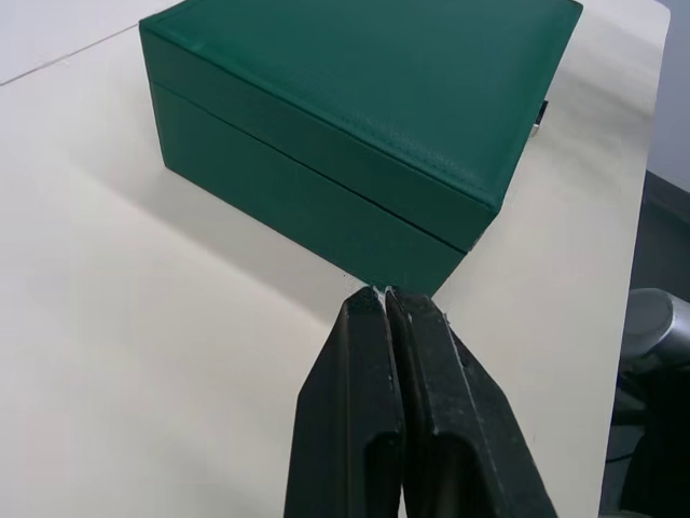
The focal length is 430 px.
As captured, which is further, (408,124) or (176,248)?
(176,248)

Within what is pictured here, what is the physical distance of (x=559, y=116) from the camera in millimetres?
362

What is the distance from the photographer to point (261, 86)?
0.17 metres

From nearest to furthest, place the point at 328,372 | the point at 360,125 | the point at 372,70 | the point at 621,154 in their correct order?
1. the point at 328,372
2. the point at 360,125
3. the point at 372,70
4. the point at 621,154

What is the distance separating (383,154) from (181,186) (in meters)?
0.13

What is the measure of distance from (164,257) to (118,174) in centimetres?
6.1

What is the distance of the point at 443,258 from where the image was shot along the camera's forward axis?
0.18 m

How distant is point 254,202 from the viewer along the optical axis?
225 millimetres

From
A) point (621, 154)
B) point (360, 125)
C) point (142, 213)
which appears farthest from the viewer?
point (621, 154)

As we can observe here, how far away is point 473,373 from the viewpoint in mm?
67

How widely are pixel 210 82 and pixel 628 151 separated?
0.34 m

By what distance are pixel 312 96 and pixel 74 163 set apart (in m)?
0.14

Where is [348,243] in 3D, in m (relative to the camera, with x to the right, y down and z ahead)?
(0.001, -0.007, 0.210)

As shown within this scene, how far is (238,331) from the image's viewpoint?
0.630 feet

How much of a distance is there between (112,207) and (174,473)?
13.4 cm

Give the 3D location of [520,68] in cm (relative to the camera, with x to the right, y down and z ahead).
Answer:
(9.2, -9.9, 22.2)

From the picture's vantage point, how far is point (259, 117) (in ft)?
0.59

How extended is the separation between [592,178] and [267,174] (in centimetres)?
25.5

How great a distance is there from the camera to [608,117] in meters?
0.38

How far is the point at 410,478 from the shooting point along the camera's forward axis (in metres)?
0.06

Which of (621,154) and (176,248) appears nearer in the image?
(176,248)

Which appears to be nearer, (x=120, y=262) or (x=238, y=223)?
(x=120, y=262)

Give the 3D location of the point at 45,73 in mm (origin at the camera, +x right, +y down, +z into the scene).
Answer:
(-186, -113, 260)
